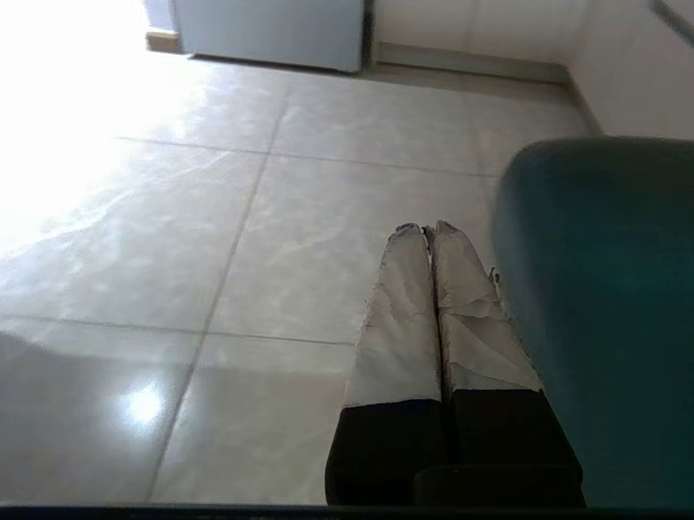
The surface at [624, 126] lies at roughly 4 ft from the camera.
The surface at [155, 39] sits 5 ft from the camera.
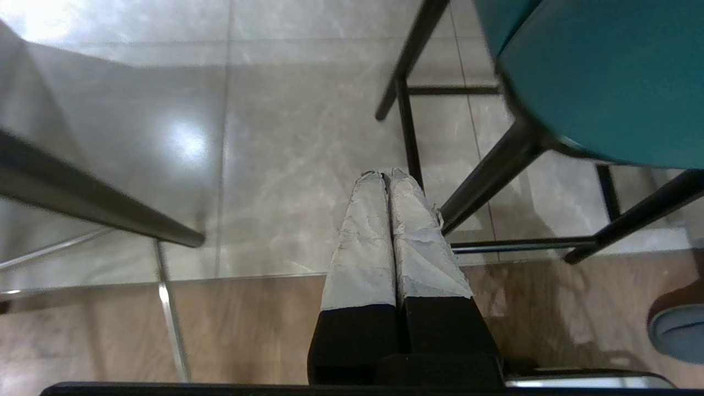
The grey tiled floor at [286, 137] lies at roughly 3 ft from the camera.
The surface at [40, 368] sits 2 ft from the camera.
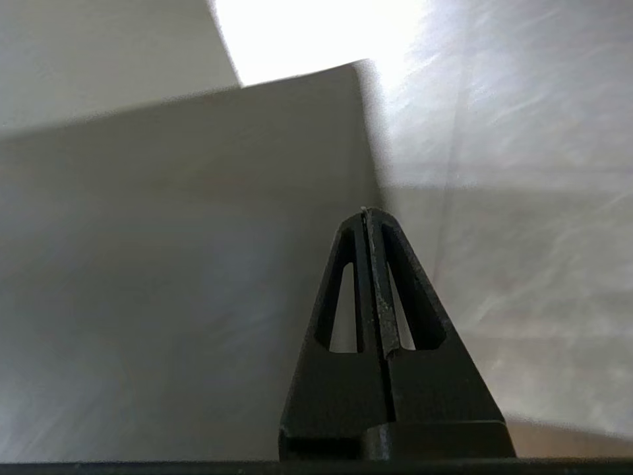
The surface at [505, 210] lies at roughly 3 ft from the camera.
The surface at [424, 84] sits 4 ft from the camera.
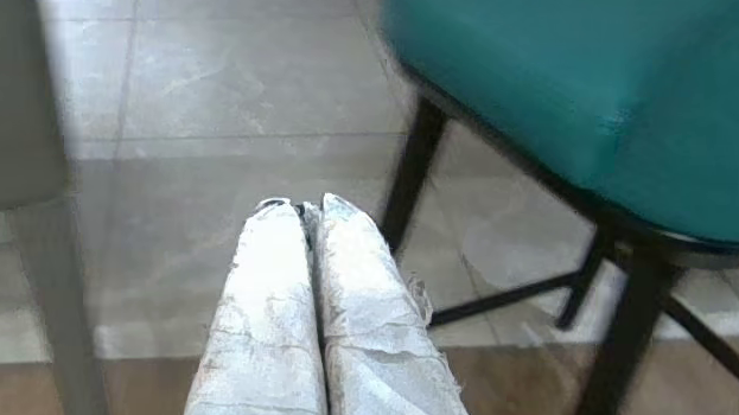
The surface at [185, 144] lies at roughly 5 ft from the camera.
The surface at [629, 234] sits 2 ft from the camera.
